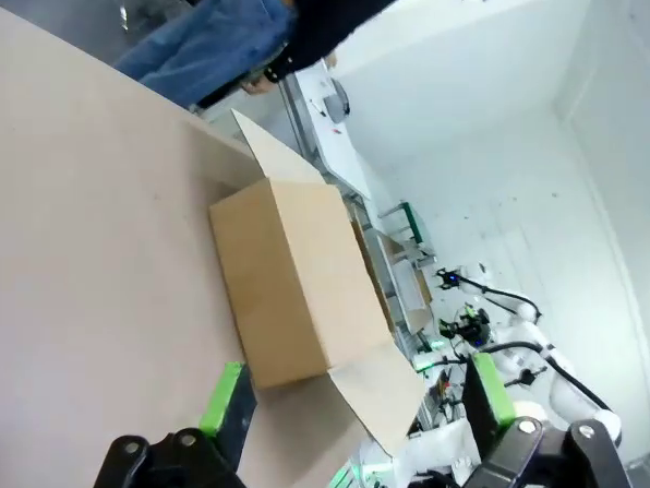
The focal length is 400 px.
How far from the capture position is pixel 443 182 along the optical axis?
3.403 m

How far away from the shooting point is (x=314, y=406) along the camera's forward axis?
0.586 metres

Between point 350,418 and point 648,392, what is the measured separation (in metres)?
3.510

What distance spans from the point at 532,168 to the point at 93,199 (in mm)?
3531

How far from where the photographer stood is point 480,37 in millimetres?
2090

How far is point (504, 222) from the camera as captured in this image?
3189mm

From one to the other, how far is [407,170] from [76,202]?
3397 mm

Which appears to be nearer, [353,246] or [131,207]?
[131,207]

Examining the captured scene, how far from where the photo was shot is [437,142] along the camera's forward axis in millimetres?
3254

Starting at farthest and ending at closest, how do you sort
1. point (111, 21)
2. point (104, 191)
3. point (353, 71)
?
point (353, 71)
point (111, 21)
point (104, 191)

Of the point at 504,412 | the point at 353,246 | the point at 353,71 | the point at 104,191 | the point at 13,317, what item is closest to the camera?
the point at 504,412

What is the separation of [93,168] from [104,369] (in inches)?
7.83

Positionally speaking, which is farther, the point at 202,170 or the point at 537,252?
the point at 537,252

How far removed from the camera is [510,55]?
231.8cm

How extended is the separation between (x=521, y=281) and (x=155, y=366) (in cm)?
328.9

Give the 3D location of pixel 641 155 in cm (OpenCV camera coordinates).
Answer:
(240.2, -67.4, 226.5)

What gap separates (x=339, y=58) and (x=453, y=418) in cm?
226.9

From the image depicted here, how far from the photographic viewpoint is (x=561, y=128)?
307.1 centimetres

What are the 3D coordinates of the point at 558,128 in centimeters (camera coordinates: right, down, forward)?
(213.4, -105.9, 307.7)

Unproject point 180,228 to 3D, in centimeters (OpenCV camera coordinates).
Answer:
(-17.5, -1.8, 45.7)

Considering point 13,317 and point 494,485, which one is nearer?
point 494,485

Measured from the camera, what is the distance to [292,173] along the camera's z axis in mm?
594

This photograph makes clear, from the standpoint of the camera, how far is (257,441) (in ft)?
1.403
